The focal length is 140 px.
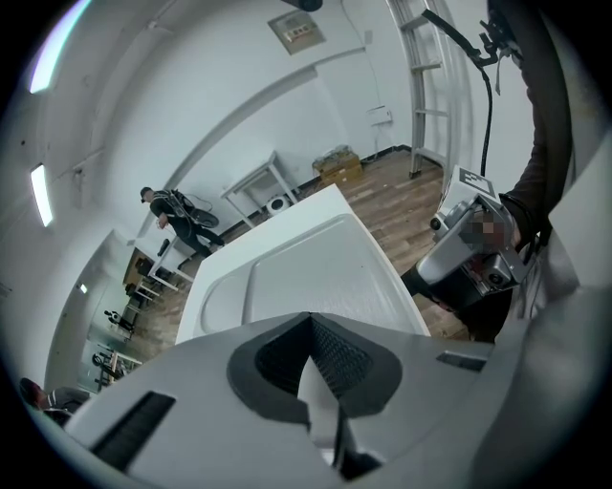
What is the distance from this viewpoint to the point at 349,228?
259mm

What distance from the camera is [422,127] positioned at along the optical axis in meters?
0.89

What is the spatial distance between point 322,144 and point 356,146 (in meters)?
0.47

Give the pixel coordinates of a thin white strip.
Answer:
(320, 401)

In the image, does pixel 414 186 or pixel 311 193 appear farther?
pixel 311 193

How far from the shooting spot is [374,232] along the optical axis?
1.18 m

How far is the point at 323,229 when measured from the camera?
0.29 meters

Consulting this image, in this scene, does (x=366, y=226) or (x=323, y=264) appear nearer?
(x=323, y=264)

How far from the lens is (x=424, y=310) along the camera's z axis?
683 millimetres

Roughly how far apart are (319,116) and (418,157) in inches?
49.99

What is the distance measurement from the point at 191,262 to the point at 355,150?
398.9 centimetres

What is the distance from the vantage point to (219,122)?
1342 millimetres

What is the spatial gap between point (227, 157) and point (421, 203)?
2438 millimetres

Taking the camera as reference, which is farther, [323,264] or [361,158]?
[361,158]

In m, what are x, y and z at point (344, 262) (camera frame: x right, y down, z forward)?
(0.057, 0.034, 0.222)

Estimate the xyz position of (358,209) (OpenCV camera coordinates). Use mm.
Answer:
(507, -322, 1425)

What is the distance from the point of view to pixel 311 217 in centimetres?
33.4

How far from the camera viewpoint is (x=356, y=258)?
216 millimetres
